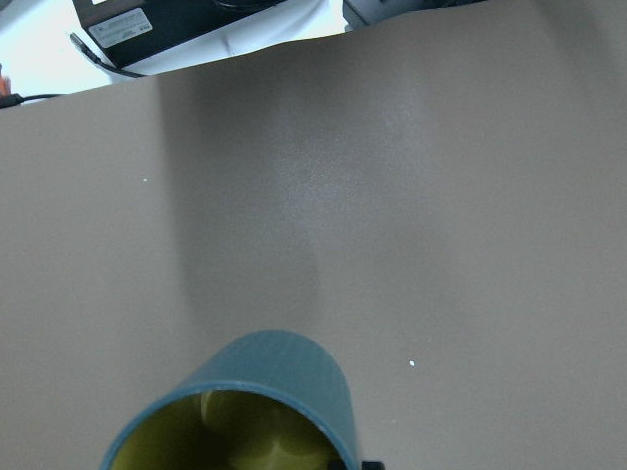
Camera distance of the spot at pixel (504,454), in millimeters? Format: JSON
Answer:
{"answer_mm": 290}
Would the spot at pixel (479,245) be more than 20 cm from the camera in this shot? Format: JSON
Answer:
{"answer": true}
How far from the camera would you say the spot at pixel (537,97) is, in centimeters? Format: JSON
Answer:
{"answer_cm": 33.9}
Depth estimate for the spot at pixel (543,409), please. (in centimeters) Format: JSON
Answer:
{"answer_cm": 29.4}
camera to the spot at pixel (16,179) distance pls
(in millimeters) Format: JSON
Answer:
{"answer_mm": 343}
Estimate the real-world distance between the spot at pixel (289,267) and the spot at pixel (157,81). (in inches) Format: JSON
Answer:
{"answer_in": 7.0}
